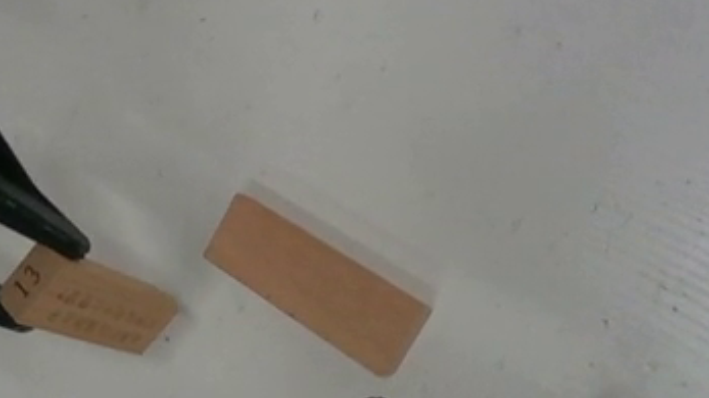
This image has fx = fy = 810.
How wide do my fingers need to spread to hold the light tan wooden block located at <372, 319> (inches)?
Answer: 1.2 in
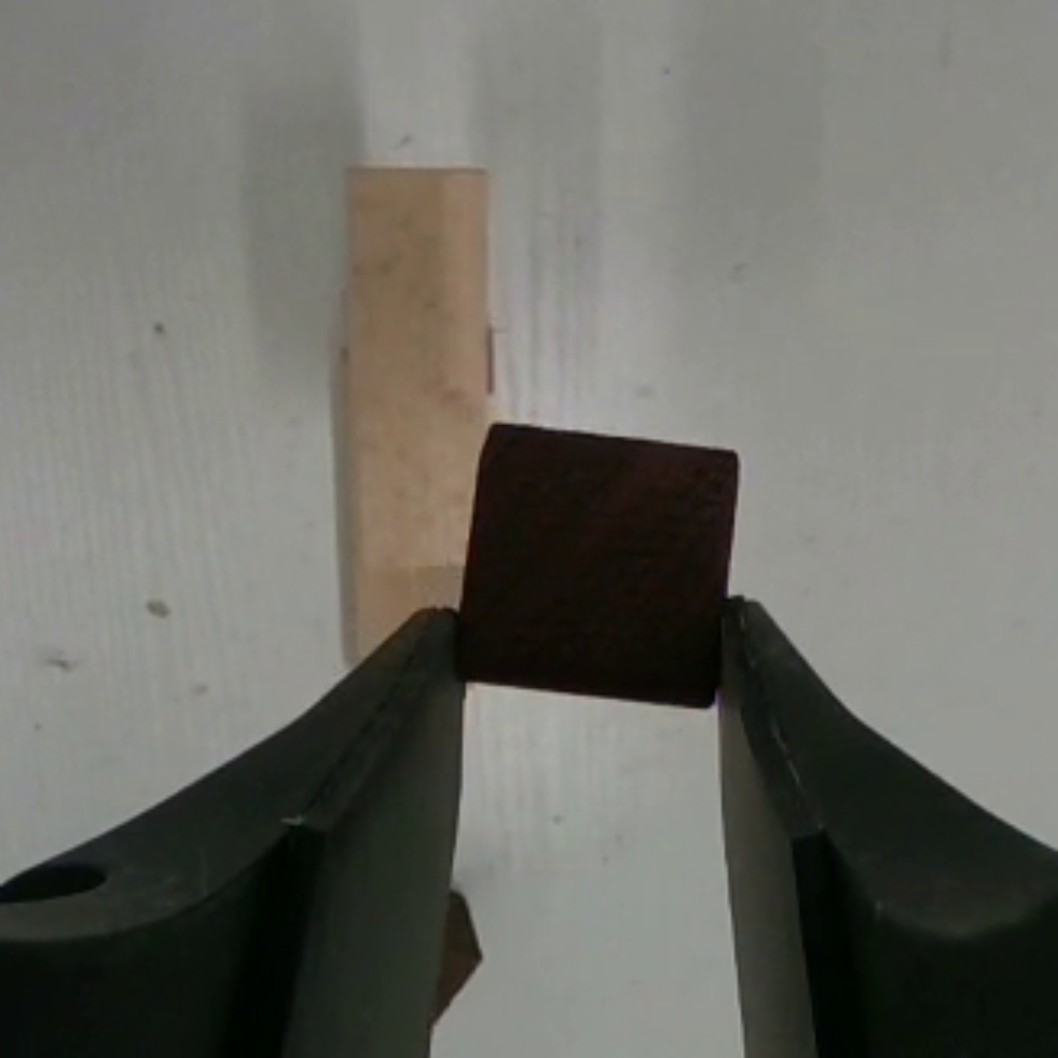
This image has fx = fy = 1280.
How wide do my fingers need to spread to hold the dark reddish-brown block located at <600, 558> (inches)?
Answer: 1.1 in
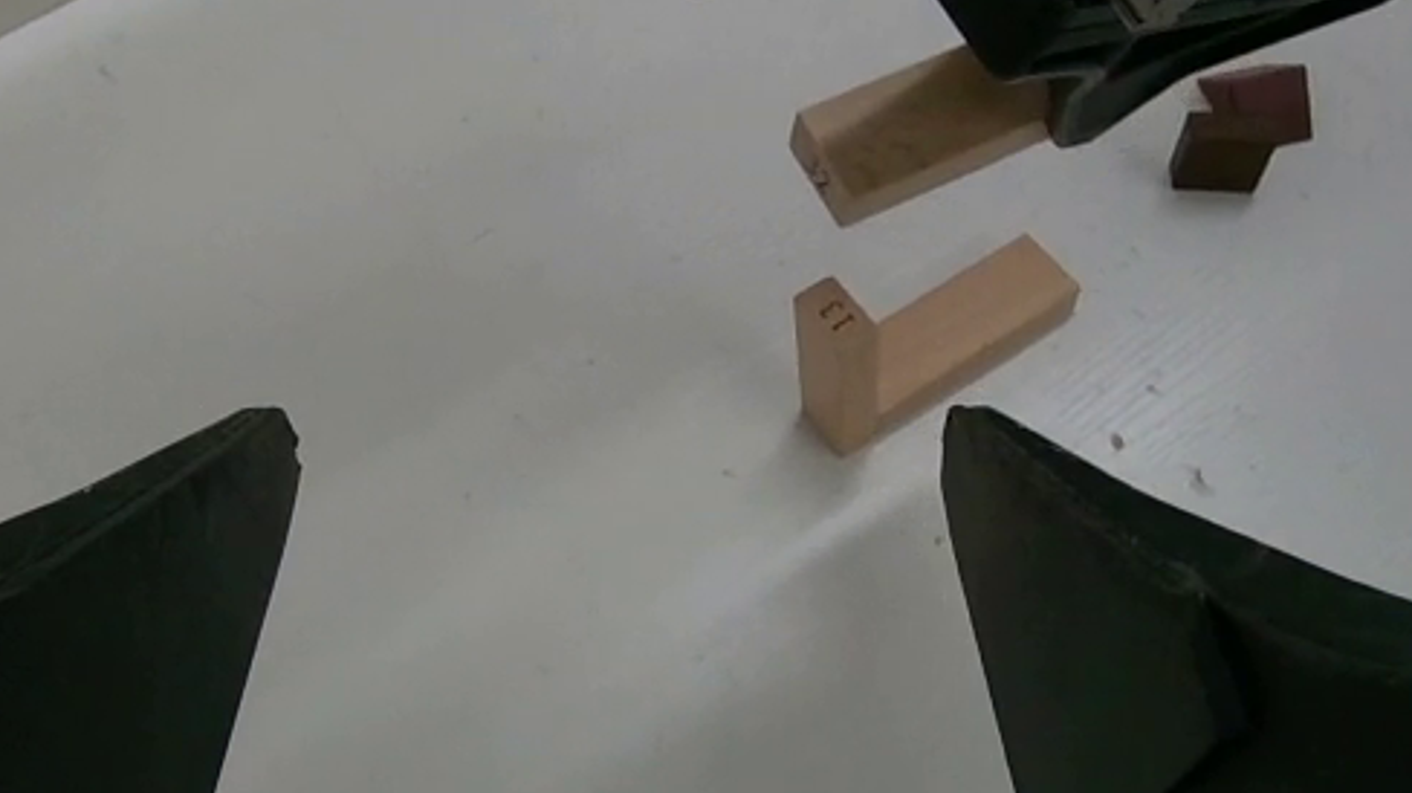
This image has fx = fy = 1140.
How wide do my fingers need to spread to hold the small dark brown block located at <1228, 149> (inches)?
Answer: 1.2 in
